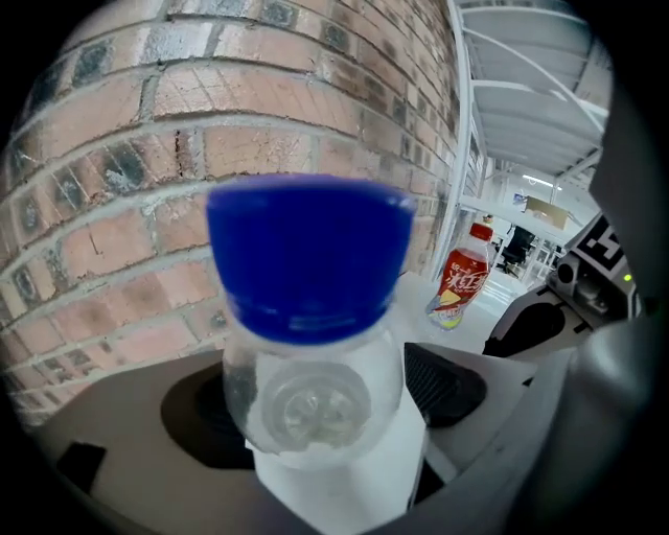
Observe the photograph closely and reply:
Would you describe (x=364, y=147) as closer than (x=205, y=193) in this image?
No

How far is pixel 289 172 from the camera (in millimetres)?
157

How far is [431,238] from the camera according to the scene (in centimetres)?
52.8

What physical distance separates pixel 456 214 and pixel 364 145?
1.414 feet

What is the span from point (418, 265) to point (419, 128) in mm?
432

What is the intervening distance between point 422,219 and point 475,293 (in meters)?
0.31

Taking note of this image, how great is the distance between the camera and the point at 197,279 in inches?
5.36

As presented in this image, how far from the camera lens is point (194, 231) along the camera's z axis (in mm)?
121

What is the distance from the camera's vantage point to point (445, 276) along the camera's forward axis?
0.700 ft

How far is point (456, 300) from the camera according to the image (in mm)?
203

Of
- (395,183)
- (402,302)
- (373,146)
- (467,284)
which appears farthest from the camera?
(402,302)

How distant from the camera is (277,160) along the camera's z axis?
0.14 m

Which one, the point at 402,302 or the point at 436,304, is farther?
the point at 402,302

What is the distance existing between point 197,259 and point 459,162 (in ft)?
2.15

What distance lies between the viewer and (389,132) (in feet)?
0.72

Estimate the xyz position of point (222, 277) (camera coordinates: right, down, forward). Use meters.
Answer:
(-0.124, 0.013, 0.152)

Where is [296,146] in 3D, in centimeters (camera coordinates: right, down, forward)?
(-4.3, -13.2, 14.9)
